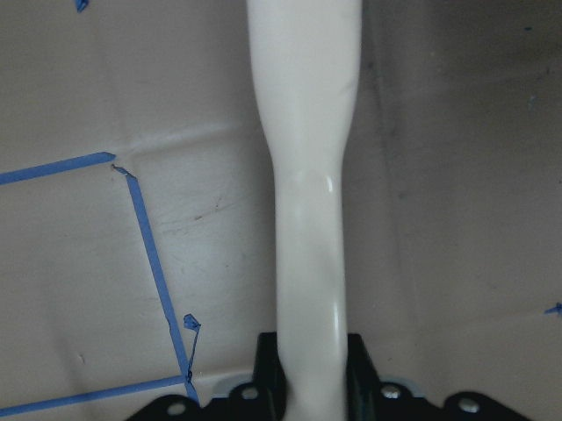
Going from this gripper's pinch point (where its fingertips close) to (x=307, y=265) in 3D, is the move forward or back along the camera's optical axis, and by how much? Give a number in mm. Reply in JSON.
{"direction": "back", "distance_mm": 23}

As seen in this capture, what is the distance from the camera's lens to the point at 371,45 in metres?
0.34

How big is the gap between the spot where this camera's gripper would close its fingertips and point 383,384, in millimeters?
46

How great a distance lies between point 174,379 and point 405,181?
30.3 centimetres

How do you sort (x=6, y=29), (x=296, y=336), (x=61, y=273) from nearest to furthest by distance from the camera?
1. (x=296, y=336)
2. (x=6, y=29)
3. (x=61, y=273)

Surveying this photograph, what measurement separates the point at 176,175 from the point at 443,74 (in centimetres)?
25.1

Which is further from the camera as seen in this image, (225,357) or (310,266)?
(225,357)

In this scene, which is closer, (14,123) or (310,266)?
(310,266)

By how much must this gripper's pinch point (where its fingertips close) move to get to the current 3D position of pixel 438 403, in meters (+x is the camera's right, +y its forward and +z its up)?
(0.149, 0.263, -0.141)

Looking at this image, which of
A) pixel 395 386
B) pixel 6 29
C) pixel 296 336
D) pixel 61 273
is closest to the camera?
pixel 395 386

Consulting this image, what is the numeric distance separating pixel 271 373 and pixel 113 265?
306 mm

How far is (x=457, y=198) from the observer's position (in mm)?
375

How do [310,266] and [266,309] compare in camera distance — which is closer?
[310,266]

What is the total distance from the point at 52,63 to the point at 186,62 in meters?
0.12

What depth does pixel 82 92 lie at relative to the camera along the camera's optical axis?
353mm

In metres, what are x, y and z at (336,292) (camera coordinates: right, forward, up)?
(0.018, 0.138, -0.027)

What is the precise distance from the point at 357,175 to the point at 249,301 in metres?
0.16

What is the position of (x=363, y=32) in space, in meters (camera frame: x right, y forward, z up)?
(0.067, 0.342, 0.152)

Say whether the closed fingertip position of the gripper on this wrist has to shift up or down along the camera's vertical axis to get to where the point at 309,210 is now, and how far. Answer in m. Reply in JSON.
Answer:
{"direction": "up", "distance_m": 0.058}

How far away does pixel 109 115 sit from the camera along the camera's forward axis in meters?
0.36

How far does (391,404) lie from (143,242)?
0.32 metres

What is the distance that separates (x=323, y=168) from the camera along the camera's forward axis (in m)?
0.14

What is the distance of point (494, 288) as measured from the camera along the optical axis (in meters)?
0.40

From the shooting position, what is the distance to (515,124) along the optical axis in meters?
0.36

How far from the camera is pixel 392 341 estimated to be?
40.7 centimetres

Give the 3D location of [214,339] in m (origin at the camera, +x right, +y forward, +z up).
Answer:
(-0.069, 0.408, -0.128)

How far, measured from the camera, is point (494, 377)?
41.7 cm
